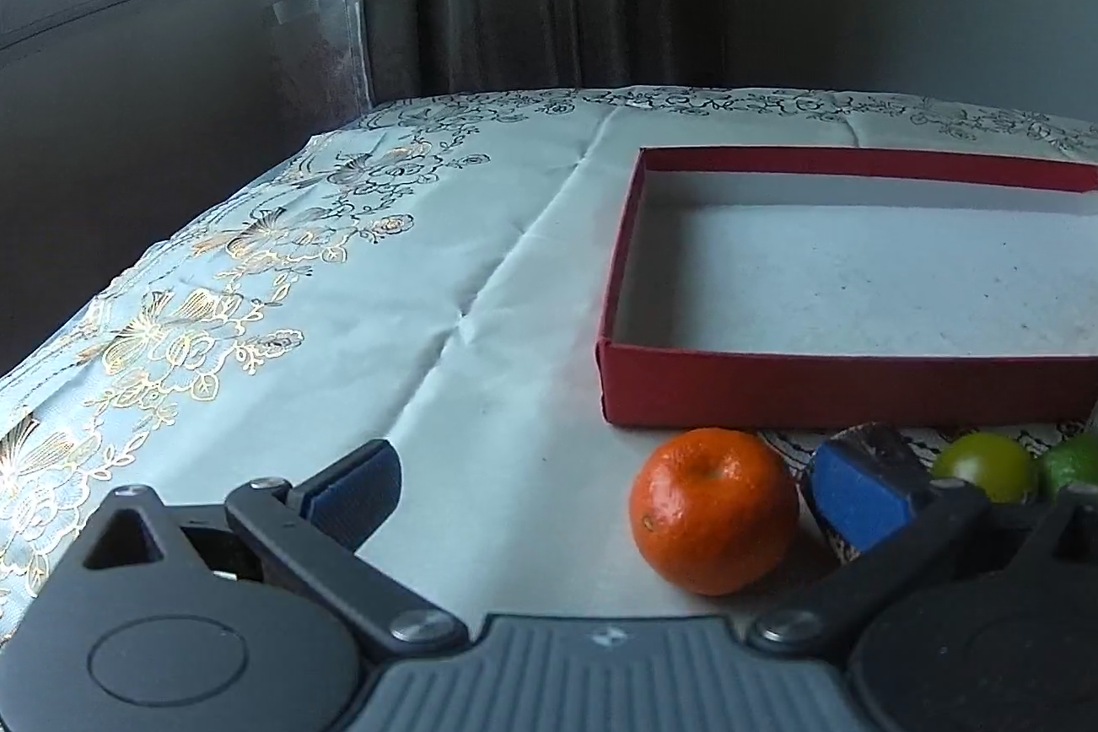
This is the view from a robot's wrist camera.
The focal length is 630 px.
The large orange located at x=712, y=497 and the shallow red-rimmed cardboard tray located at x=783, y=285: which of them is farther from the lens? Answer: The shallow red-rimmed cardboard tray.
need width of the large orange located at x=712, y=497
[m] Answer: About 0.043 meters.
